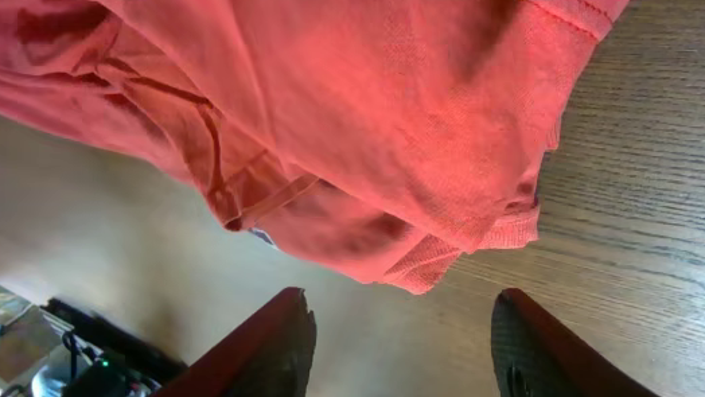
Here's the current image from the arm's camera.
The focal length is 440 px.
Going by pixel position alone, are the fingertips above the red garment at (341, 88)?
no
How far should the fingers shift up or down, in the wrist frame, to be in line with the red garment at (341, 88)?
up by 46 mm
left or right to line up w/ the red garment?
left
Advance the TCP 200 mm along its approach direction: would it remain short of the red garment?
no
